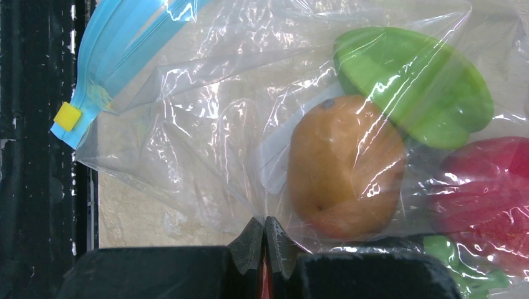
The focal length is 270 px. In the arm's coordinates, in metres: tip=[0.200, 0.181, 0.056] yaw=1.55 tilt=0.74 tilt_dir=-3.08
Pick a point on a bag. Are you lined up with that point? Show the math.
Bag: at (322, 113)
Where the gripper would land if lowered vertically: (269, 204)
Offset right in the picture ≈ 0.031 m
Offset up in the picture ≈ 0.057 m
Picture right, in the arm's axes = (cos(yaw), sin(yaw)) = (cos(1.55), sin(1.55)) = (0.021, 1.000)
Picture up, in the arm's axes = (-sin(yaw), cos(yaw)) = (-1.000, 0.021)
Move = offset right × picture right + offset up × picture up = 0.031 × (0.021, 1.000) + 0.057 × (-1.000, 0.021) = (-0.056, 0.032) m
Goal = tip + move = (0.200, 0.181) + (-0.056, 0.032) = (0.144, 0.213) m
Distance to move = √((-0.056)² + 0.032²) = 0.064 m
Lined up (within 0.02 m)? 0.064 ≥ 0.02, so no
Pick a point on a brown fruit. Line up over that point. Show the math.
Brown fruit: at (347, 149)
Where the gripper would land if lowered vertically: (269, 204)
Offset right in the picture ≈ 0.042 m
Offset up in the picture ≈ 0.037 m
Picture right, in the arm's axes = (cos(yaw), sin(yaw)) = (cos(1.55), sin(1.55)) = (0.021, 1.000)
Picture up, in the arm's axes = (-sin(yaw), cos(yaw)) = (-1.000, 0.021)
Move = offset right × picture right + offset up × picture up = 0.042 × (0.021, 1.000) + 0.037 × (-1.000, 0.021) = (-0.036, 0.043) m
Goal = tip + move = (0.200, 0.181) + (-0.036, 0.043) = (0.164, 0.224) m
Distance to move = √((-0.036)² + 0.043²) = 0.056 m
Already lined up (within 0.02 m)? 0.056 ≥ 0.02, so no
